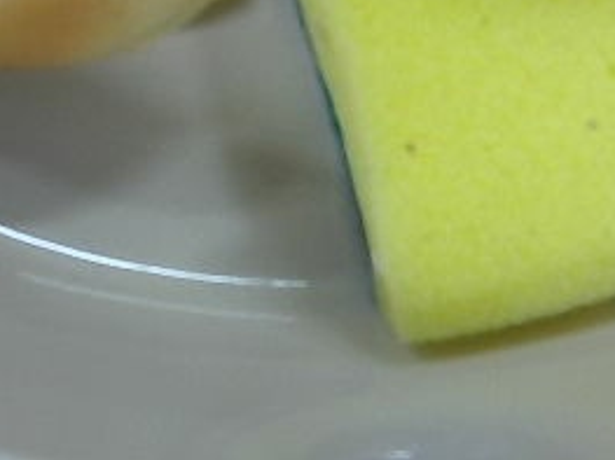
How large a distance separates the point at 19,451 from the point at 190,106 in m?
0.06

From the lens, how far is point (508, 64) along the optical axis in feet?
0.46

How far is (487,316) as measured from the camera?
146 mm

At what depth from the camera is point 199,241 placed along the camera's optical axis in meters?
0.17

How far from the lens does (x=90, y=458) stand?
0.414 ft

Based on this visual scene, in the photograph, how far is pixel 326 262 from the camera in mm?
171

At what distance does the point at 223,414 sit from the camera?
14.1 centimetres

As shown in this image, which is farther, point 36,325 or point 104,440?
point 36,325

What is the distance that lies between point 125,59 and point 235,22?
18mm

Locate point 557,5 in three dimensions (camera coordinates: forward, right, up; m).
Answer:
(0.140, 0.032, 0.029)

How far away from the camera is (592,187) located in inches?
5.65

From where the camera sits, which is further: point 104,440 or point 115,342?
point 115,342

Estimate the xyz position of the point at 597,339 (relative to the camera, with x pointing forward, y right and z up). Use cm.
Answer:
(15.2, 4.0, -1.5)

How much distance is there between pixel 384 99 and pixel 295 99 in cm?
3.0

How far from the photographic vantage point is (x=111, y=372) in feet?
0.48

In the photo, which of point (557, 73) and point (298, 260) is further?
point (298, 260)

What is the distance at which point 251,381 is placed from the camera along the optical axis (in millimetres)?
150

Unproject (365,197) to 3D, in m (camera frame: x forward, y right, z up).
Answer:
(0.145, 0.008, 0.004)

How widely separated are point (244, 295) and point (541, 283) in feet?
0.15

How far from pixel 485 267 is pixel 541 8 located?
0.03 metres

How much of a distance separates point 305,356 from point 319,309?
1.3cm
